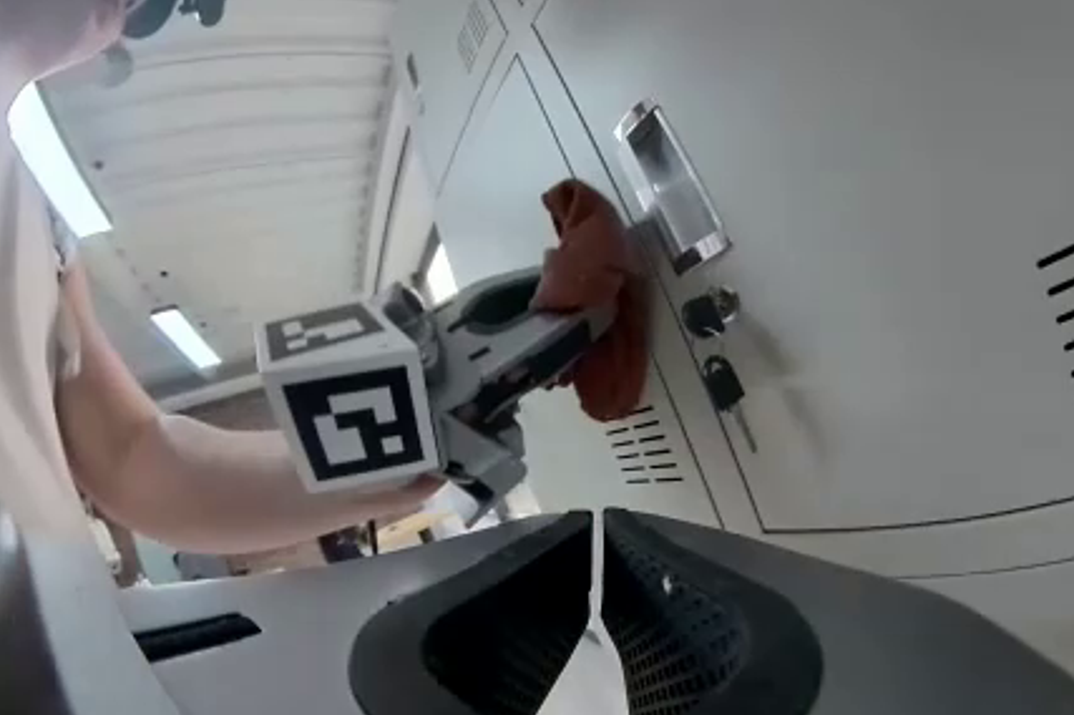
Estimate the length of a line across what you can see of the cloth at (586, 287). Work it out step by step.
Physical size ≈ 15.1 cm
Opposite edges: (550, 189), (632, 411)
Size in the image = √((632 − 550)² + (411 − 189)²) = 237 px
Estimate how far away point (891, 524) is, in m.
0.14
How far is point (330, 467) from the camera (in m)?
0.14
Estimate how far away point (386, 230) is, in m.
2.34
